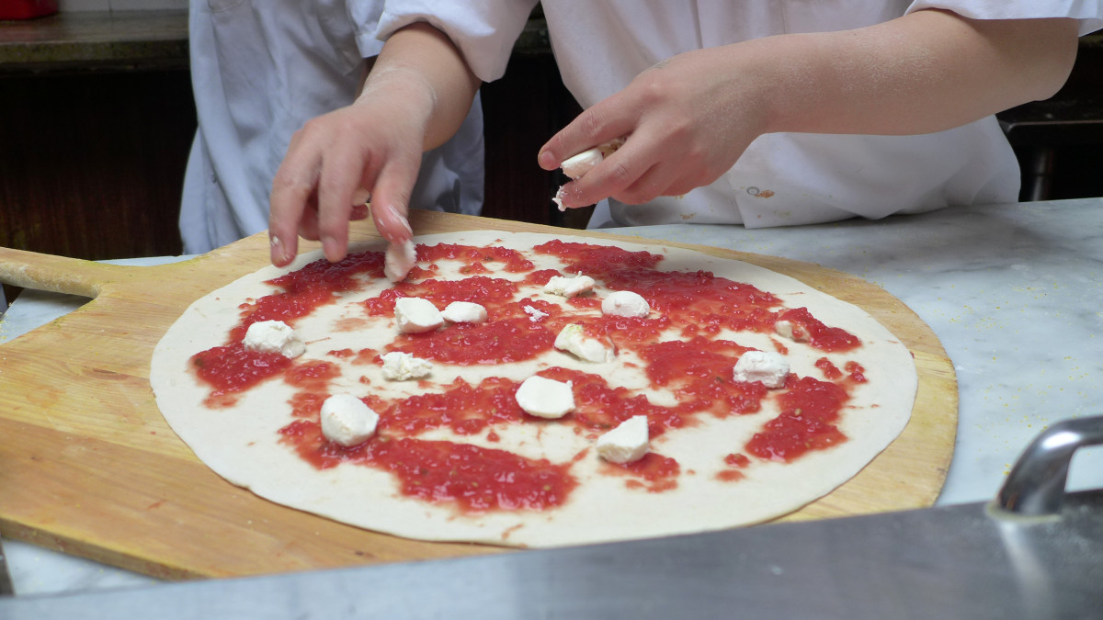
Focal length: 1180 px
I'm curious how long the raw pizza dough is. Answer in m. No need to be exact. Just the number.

0.42

